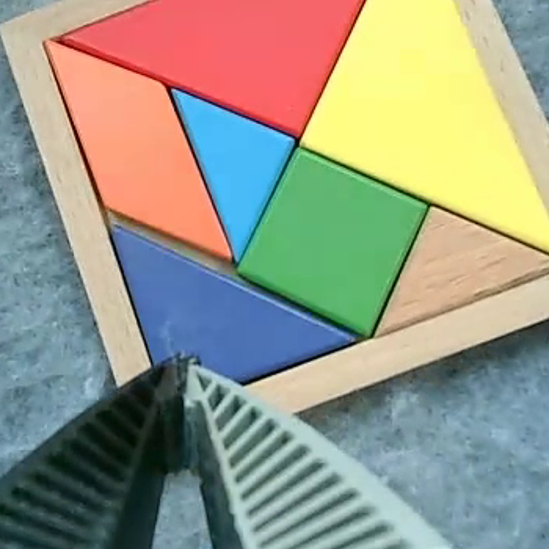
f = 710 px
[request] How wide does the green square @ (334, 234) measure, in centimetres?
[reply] 3.5 cm
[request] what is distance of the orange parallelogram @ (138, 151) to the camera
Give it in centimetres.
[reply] 18.0 cm
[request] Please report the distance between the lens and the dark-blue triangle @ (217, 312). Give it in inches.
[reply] 6.8 in
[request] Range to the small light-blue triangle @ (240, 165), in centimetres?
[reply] 17.7 cm
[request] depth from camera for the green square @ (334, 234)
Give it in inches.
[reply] 6.8 in
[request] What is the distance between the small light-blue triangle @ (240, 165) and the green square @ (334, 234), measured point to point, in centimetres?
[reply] 2.9 cm
